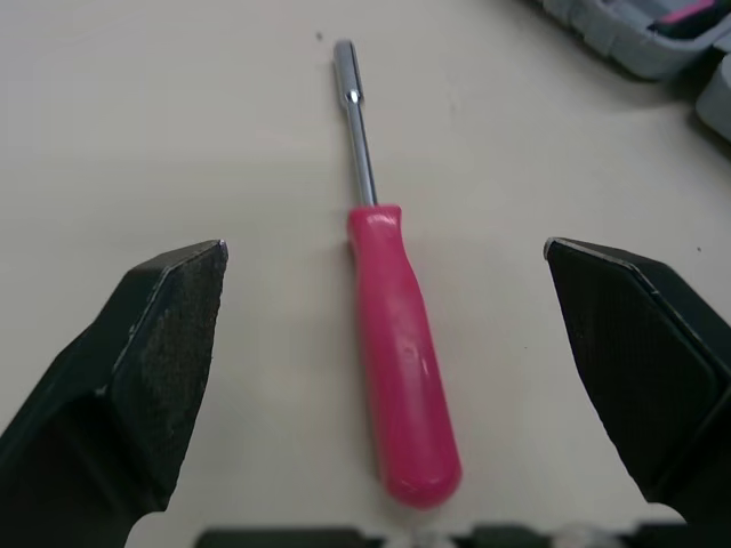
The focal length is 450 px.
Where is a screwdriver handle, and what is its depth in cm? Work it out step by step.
Location: (400, 367)
Edges: (361, 207), (429, 508)
Size in pixels = sqrt((429 - 361)**2 + (508 - 207)**2) = 309 px
Physical size ~ 9.5 cm
Distance = focal length * physical size / size in pixels = 450 * 9.5 / 309 = 13.8 cm
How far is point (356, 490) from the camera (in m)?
0.123
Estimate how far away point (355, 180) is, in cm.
18.0
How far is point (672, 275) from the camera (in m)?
0.069
